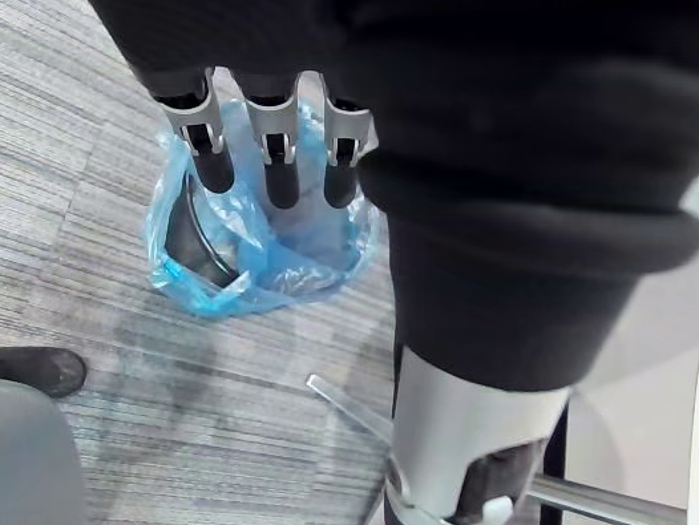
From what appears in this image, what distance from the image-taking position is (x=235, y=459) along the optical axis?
612 mm

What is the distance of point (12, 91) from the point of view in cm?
52.3

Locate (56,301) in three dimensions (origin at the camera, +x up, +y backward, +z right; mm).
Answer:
(-49, -520, -376)

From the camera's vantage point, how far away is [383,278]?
79.6 cm

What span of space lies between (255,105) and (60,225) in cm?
53.4

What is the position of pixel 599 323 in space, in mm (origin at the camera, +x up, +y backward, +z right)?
(-9, -60, 38)

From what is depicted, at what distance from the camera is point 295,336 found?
685 millimetres

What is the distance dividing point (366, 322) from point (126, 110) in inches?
20.47

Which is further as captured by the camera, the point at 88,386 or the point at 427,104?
the point at 88,386

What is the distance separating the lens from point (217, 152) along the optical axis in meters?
0.156

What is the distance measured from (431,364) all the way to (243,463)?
0.639 metres

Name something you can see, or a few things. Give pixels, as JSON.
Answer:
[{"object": "blue bag", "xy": [261, 251]}]

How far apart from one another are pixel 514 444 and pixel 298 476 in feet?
2.189

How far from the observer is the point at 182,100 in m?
0.124

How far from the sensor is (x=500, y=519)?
0.317ft

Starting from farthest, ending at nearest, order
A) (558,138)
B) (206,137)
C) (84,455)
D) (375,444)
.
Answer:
(375,444)
(84,455)
(206,137)
(558,138)

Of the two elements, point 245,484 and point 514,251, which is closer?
point 514,251

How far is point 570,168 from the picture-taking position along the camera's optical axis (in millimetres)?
45
